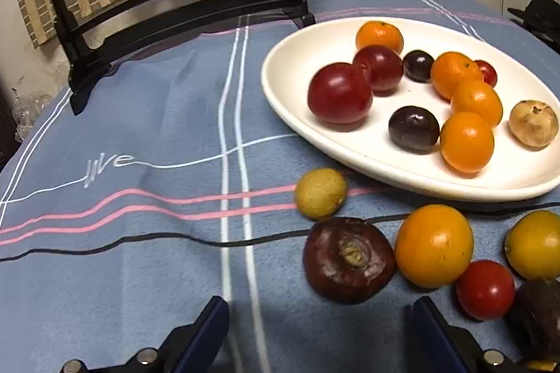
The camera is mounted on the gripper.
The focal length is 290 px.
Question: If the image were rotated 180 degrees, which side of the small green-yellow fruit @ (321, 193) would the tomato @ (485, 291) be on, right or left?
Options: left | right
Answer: left

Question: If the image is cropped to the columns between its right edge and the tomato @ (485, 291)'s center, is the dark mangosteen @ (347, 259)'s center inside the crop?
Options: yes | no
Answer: no

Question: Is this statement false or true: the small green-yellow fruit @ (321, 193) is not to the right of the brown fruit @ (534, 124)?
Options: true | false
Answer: true

